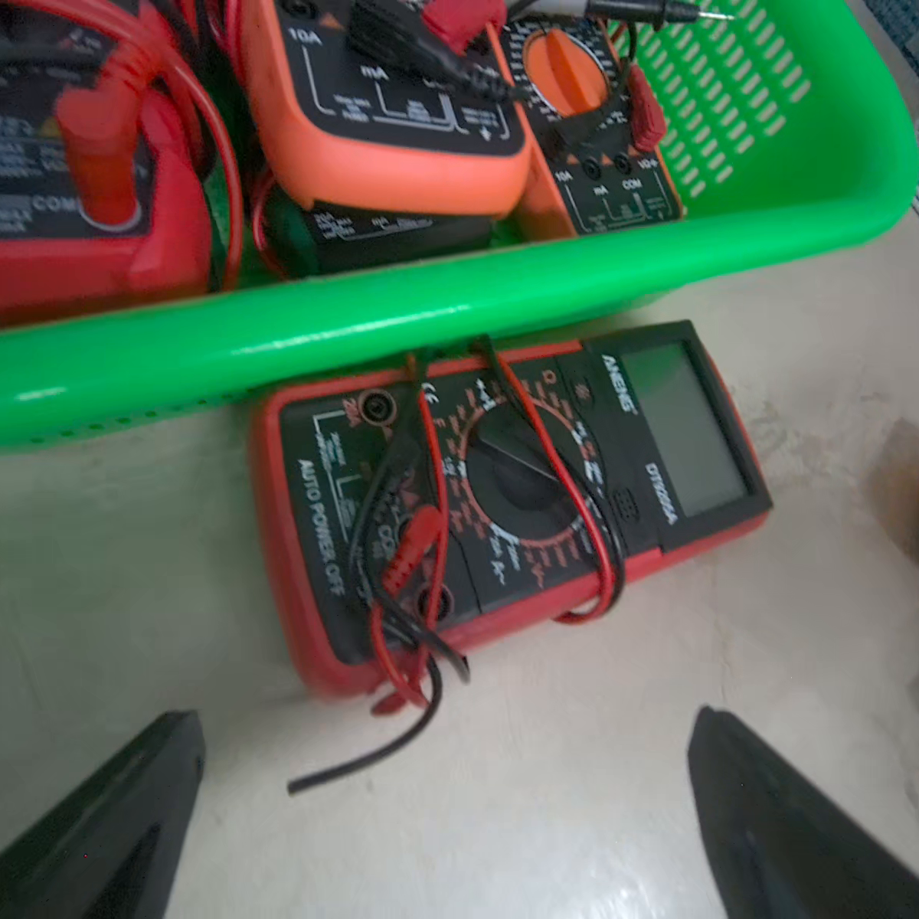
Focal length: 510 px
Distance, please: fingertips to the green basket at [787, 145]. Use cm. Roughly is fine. About 24 centimeters straight-line.
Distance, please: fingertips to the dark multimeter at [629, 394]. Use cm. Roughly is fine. About 13 centimeters straight-line.
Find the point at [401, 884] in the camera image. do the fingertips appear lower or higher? The fingertips are higher in the camera image.
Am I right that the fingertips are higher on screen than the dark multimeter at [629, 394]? No.
